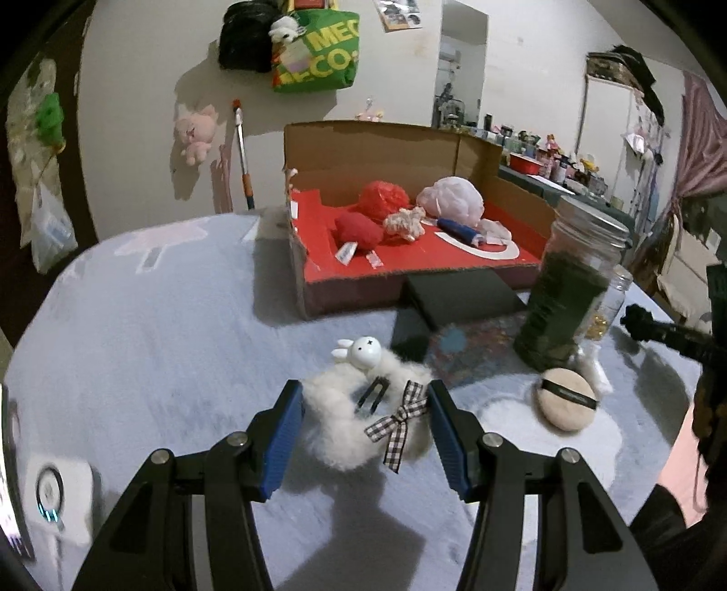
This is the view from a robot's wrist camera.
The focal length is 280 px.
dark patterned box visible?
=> yes
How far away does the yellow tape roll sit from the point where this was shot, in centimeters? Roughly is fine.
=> no yellow tape roll in view
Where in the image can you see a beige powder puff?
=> (565, 405)
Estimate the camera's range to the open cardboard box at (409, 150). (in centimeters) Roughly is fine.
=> 38cm
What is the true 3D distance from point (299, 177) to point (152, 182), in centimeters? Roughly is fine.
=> 108cm
